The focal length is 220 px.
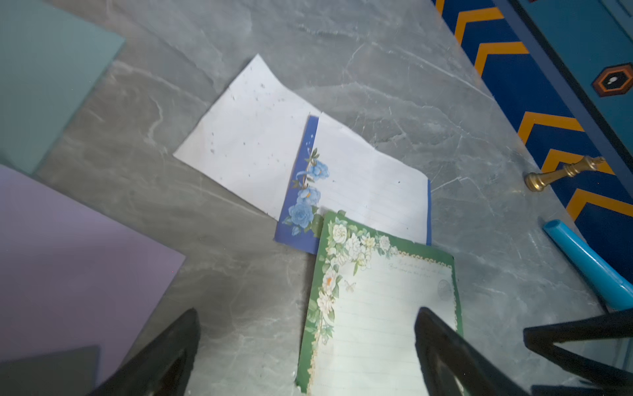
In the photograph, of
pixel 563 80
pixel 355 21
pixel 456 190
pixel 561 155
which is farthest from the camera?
pixel 561 155

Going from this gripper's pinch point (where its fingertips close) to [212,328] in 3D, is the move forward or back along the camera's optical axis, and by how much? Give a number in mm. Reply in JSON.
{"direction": "forward", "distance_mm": 51}

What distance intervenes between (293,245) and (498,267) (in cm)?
26.4

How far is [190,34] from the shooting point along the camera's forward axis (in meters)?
0.21

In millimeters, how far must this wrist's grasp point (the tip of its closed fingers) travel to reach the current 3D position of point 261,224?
97

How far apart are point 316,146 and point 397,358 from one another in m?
0.19

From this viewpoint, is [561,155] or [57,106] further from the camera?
[561,155]

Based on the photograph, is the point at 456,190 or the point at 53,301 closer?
the point at 53,301

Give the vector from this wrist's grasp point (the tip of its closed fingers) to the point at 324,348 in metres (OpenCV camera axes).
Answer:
(0.012, 0.059, 0.073)

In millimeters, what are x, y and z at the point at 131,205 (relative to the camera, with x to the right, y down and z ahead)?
(-122, 7, 151)

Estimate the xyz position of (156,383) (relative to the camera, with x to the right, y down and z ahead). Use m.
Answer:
(-0.046, 0.053, 0.067)

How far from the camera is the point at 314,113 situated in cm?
23.8

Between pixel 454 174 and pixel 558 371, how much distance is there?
0.773 ft

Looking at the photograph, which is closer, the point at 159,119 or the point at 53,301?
the point at 53,301

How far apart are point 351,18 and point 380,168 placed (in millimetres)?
228

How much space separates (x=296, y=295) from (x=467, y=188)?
0.878ft

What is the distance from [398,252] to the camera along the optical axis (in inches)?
8.79

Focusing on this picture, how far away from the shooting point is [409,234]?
0.23 metres

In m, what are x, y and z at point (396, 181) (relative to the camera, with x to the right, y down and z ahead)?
(0.098, -0.014, 0.251)

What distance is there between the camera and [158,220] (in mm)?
155

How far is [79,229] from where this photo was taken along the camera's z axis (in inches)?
5.39

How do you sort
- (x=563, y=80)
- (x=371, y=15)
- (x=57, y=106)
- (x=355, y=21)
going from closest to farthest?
(x=57, y=106) < (x=355, y=21) < (x=371, y=15) < (x=563, y=80)

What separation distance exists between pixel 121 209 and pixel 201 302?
0.259ft

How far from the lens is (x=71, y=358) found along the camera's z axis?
0.12 m

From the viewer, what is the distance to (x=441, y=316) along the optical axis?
0.22m

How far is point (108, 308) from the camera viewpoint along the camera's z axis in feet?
0.43

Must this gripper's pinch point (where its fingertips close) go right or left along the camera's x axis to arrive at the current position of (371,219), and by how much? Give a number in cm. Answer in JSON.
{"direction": "right", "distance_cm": 6.2}
